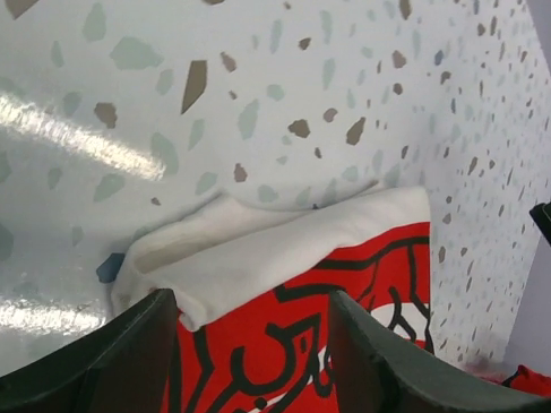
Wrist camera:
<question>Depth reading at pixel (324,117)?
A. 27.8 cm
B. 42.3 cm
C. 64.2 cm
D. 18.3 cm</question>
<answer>A. 27.8 cm</answer>
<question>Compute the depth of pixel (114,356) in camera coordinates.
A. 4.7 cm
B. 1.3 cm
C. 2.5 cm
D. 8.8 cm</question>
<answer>D. 8.8 cm</answer>
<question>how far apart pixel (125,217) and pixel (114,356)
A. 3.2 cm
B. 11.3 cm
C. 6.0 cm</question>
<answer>B. 11.3 cm</answer>
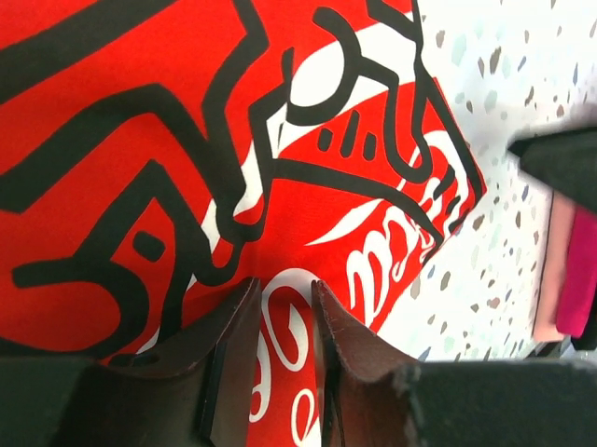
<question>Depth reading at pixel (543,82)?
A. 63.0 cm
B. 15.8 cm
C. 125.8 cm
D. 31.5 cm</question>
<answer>D. 31.5 cm</answer>
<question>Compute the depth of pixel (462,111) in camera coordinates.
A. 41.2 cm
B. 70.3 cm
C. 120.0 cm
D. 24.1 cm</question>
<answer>D. 24.1 cm</answer>
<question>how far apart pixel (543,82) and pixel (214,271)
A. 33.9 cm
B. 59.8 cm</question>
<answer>A. 33.9 cm</answer>
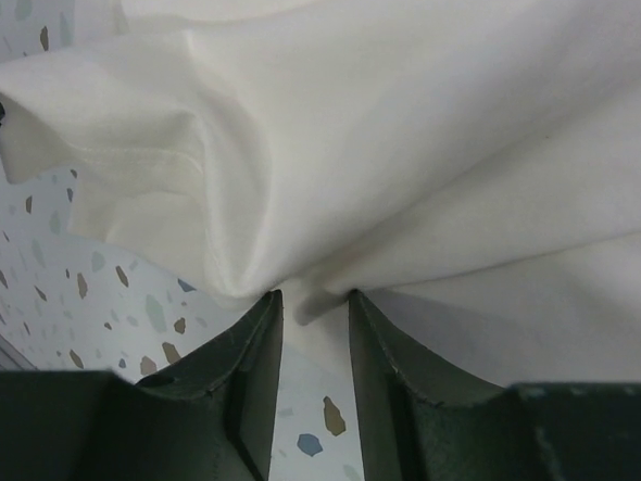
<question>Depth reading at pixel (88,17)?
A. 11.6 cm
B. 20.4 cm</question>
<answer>B. 20.4 cm</answer>
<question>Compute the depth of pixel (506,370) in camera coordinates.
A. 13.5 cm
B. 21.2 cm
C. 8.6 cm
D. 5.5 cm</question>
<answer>A. 13.5 cm</answer>
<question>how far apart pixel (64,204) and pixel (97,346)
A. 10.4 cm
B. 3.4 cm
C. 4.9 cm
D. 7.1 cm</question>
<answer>A. 10.4 cm</answer>
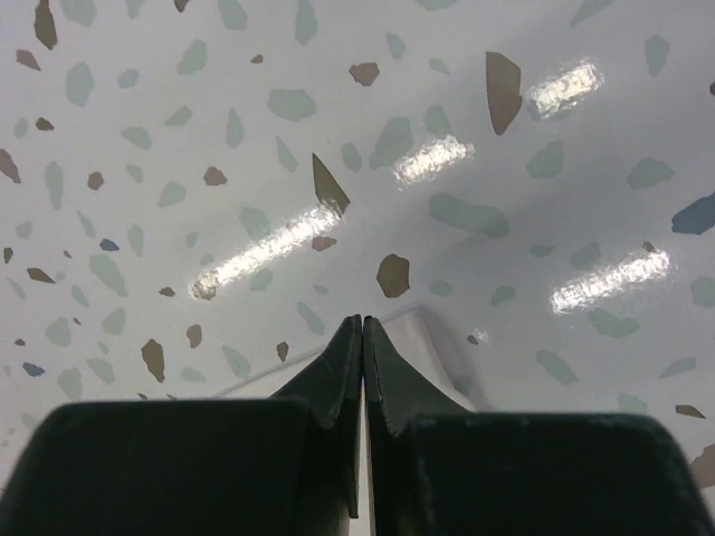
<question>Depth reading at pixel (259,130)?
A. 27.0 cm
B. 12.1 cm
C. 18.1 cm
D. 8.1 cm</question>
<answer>C. 18.1 cm</answer>
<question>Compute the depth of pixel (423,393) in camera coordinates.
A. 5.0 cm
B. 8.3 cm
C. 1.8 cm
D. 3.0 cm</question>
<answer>B. 8.3 cm</answer>
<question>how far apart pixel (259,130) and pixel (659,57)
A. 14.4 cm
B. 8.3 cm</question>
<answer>A. 14.4 cm</answer>
